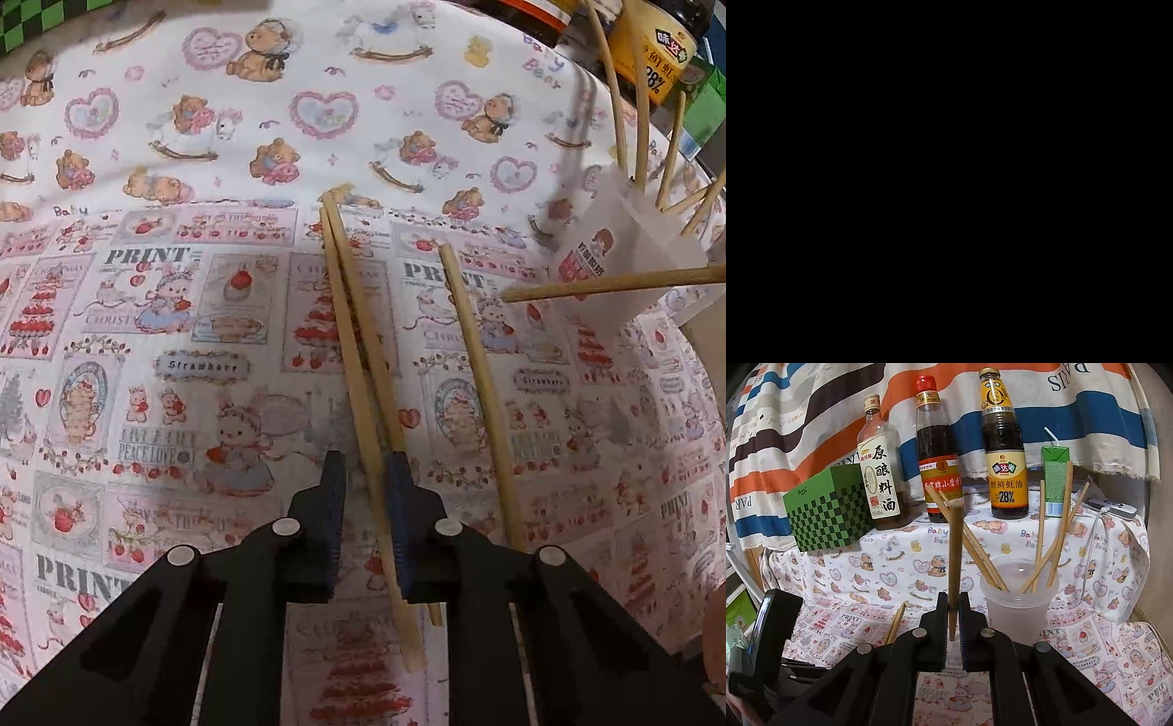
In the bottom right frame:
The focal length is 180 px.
depth of the pale bear-and-heart tablecloth seen at [900, 565] -> about 29.5 centimeters
Could you estimate how far the striped cloth seen at [964, 396] is from the camera? -> about 21.6 centimeters
Can you tell how far the green drink carton seen at [1054, 482] is from the camera? -> about 21.8 centimeters
checking depth order, the surface at [1060, 460] or the green checkered box seen at [829, 511] nearer the camera? -> the surface at [1060, 460]
How far do you reckon the green checkered box seen at [829, 511] is from the pale bear-and-heart tablecloth seen at [900, 565]? -> about 15.4 centimeters
Give the depth of the surface at [1066, 591] relative to the camera. -> about 26.5 centimeters
